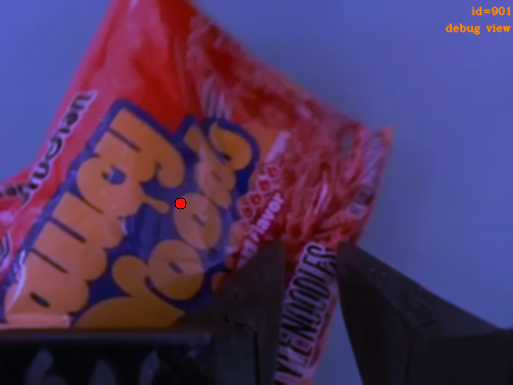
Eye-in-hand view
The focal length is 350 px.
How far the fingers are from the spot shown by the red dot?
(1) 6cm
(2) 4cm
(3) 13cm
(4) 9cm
2

